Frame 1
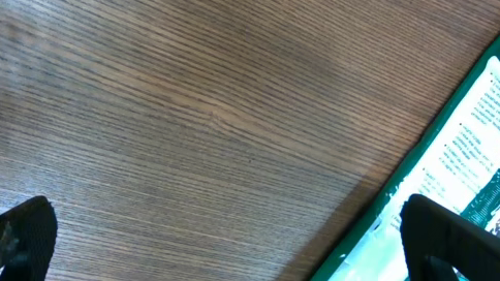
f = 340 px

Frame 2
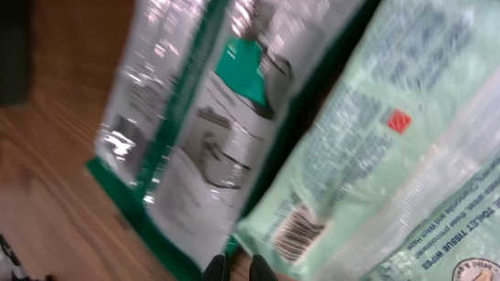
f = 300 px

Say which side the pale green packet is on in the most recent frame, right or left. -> right
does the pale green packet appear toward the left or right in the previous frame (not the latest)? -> right
